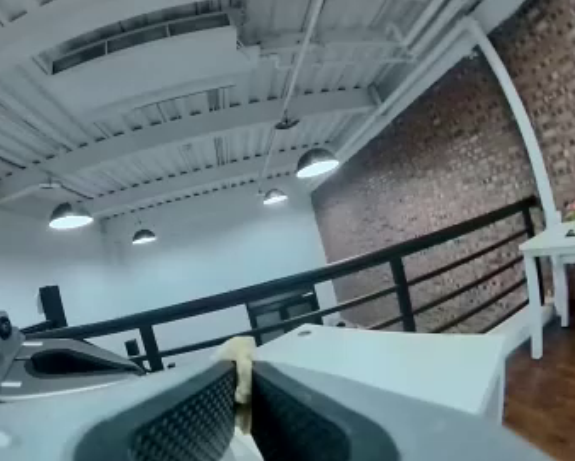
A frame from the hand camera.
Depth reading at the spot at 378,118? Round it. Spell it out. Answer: Three hundred fifty-two centimetres.
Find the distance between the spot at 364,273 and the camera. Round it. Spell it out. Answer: Five hundred nine centimetres.
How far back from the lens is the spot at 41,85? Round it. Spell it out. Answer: One hundred forty-five centimetres.
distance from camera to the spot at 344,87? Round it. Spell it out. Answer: Three hundred thirty-two centimetres.
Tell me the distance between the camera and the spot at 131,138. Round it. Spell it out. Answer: Two hundred sixty-eight centimetres.
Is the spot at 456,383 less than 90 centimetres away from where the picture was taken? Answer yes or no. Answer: Yes.
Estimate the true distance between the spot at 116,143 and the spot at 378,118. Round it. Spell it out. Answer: Three hundred fifty-two centimetres.
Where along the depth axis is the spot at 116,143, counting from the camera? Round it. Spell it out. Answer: Two hundred sixty-four centimetres.
